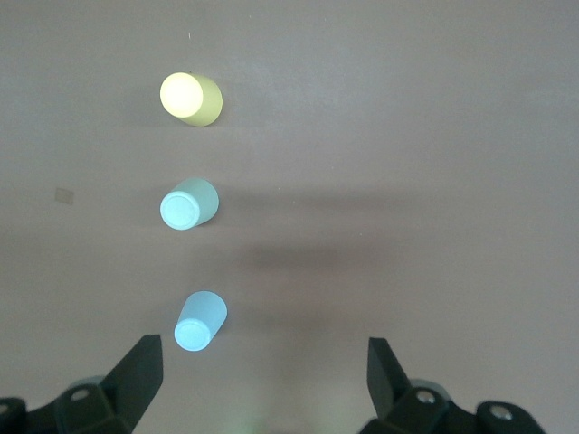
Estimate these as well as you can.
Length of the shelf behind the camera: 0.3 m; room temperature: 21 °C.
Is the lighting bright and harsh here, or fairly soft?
The lighting is fairly soft, with only faint, blurry shadows on the surface.
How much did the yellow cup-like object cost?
Can't tell from the photo.
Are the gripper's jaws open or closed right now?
The gripper is open, with its two black fingers wide apart.
So how far is the spot at column 327, row 259 from the light blue cup seen at column 201, row 322 (mm)?
226
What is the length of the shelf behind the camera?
The shelf behind the camera is 0.3 m long.
